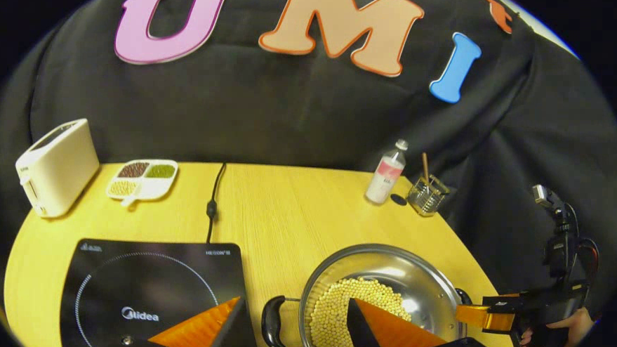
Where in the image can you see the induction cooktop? (151, 289)
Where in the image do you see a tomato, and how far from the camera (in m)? Tomato not visible.
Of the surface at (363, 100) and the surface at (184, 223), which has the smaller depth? The surface at (184, 223).
